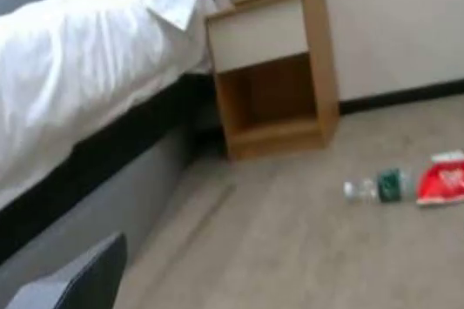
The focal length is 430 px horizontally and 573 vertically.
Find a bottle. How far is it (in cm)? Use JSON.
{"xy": [393, 185], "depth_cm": 109.3}
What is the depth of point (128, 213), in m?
1.24
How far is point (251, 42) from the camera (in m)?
1.54
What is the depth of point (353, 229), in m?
1.05
